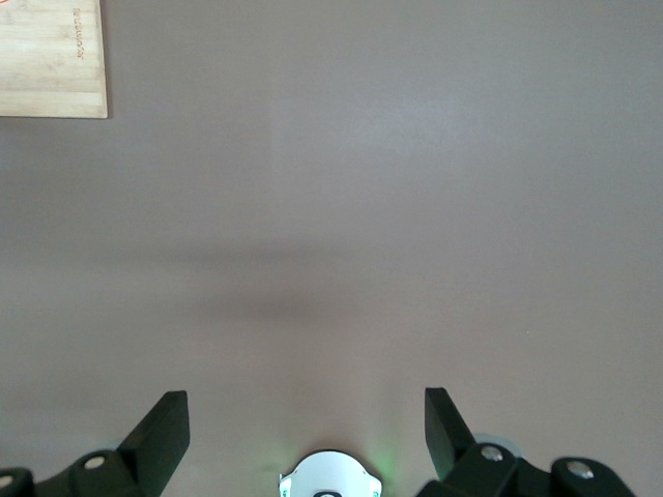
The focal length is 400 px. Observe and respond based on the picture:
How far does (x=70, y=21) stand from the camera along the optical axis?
1.948 ft

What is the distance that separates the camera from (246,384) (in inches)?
28.13

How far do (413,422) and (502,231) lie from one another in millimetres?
374

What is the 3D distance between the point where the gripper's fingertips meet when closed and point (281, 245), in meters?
0.51

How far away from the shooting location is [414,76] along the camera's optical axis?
60.7 cm

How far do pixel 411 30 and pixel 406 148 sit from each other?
0.17 meters

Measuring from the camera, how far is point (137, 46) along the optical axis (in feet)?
2.00

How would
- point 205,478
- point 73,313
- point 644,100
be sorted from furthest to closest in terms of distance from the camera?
point 205,478 → point 73,313 → point 644,100

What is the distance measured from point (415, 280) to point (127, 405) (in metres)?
0.57

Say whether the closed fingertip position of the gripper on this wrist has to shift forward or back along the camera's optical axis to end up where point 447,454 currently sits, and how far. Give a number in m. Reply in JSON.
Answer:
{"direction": "back", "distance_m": 0.042}

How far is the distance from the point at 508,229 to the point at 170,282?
1.867 ft

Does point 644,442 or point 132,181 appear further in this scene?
point 644,442

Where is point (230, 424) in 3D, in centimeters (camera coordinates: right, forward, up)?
(-19.0, 73.1, -31.9)

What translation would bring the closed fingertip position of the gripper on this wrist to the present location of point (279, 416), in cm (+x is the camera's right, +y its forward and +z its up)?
(-8.9, 56.2, -24.3)

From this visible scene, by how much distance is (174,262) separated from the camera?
67.4 cm

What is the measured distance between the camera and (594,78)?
0.60 meters

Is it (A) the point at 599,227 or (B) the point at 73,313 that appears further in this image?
(B) the point at 73,313

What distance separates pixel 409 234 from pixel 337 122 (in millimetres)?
212

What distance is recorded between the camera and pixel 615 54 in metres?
0.59

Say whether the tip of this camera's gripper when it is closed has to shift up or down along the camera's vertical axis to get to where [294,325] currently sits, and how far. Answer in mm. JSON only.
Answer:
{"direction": "down", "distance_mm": 70}

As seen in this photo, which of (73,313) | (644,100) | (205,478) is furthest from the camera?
(205,478)

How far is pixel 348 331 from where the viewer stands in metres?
0.69

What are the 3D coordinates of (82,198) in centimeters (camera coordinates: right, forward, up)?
(-41.5, 65.6, 8.6)

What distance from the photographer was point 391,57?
0.60 meters

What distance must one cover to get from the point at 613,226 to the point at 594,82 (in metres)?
0.23

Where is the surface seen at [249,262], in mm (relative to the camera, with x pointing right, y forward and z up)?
(-142, 671, -21)

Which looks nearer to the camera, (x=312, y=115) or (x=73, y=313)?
(x=312, y=115)
